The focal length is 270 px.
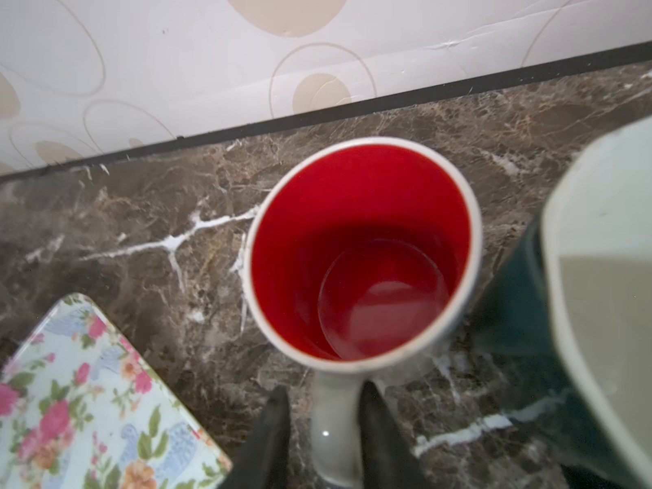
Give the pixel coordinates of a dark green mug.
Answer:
(527,317)

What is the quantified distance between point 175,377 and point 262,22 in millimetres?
251

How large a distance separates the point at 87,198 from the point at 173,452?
24.7cm

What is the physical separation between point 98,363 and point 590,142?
36.2 cm

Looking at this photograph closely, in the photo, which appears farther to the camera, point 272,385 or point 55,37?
point 55,37

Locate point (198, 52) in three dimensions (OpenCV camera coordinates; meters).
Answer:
(-0.109, -0.154, 0.232)

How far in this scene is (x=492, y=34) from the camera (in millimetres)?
210

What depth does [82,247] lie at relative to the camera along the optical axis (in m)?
0.251

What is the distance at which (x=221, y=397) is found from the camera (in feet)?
0.560

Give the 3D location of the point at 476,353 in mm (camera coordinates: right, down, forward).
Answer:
(79, 53, 144)

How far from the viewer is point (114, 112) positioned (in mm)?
286

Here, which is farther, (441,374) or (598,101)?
(598,101)

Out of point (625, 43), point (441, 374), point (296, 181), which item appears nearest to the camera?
point (296, 181)

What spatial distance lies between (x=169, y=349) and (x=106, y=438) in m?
0.060

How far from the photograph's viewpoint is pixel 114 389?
0.188 meters

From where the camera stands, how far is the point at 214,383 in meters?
0.175

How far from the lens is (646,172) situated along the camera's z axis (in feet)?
0.218

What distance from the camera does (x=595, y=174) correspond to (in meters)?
0.061

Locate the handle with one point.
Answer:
(332, 427)
